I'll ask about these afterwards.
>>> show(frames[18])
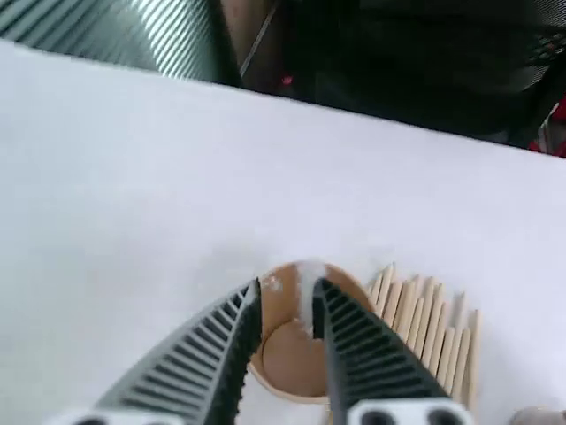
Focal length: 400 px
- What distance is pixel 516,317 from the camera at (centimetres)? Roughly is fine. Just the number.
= 30
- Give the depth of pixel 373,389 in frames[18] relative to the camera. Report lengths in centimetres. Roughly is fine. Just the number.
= 9
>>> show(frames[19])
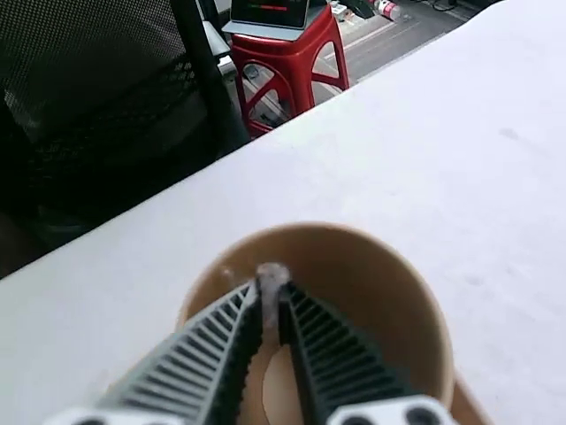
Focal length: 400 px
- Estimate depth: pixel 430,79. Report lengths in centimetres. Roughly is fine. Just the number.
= 43
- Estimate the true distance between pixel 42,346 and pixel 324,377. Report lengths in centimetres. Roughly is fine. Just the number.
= 32
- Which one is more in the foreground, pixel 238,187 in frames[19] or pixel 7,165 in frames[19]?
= pixel 238,187 in frames[19]
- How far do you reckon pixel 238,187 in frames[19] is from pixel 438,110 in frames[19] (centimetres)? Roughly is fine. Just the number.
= 21
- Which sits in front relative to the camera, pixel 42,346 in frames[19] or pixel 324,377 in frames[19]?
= pixel 324,377 in frames[19]
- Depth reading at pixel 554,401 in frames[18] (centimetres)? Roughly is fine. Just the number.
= 27
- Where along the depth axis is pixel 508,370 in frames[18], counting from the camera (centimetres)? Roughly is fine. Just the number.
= 28
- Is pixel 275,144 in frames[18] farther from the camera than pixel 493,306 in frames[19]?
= Yep
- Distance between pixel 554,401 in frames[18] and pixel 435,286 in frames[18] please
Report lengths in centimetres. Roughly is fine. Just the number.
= 11
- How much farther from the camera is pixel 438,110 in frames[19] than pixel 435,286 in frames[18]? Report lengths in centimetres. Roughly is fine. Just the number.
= 9
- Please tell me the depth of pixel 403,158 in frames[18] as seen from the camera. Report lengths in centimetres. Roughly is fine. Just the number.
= 37
